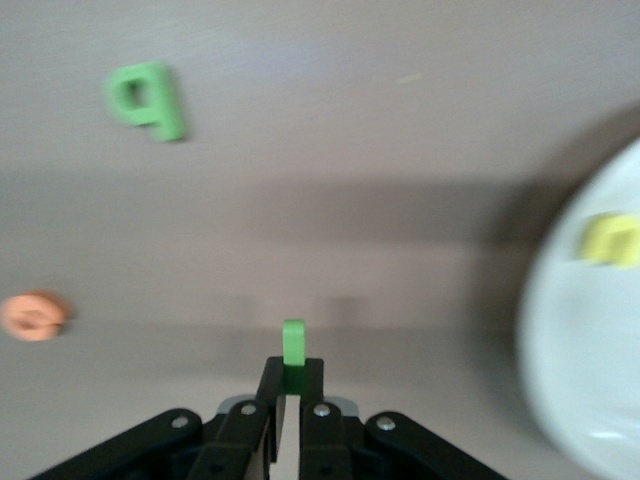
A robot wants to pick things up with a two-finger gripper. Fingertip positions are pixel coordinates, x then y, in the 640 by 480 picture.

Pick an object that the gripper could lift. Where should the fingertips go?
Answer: [[100, 111], [201, 99]]

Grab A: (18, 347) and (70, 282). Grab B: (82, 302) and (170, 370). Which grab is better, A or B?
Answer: A

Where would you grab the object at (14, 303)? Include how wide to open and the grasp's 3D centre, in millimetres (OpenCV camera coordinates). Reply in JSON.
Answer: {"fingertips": [[8, 275], [70, 347]], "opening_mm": 47, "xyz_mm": [-146, 37, 199]}

